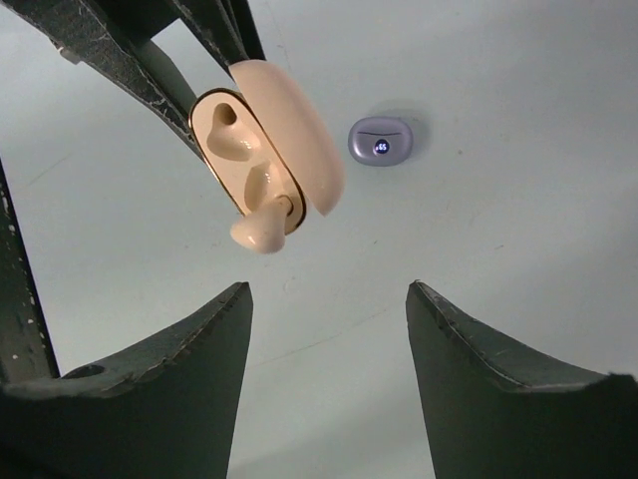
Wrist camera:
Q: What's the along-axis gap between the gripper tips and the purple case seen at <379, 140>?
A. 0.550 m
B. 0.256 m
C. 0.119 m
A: B
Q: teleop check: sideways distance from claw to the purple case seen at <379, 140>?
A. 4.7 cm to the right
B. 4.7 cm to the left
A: A
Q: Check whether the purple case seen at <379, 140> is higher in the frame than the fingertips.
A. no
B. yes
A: B
